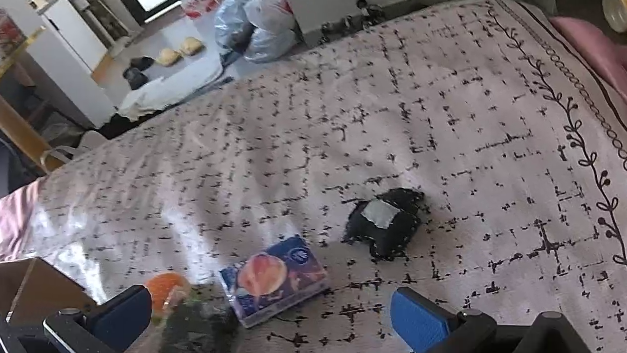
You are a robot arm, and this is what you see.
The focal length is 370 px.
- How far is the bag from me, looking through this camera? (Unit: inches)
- The depth is 9.7 in.
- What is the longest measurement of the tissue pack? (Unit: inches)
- Probably 2.7 in.
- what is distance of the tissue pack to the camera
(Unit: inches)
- About 10.3 in from the camera.
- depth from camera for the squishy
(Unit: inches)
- The camera is 12.0 in from the squishy.
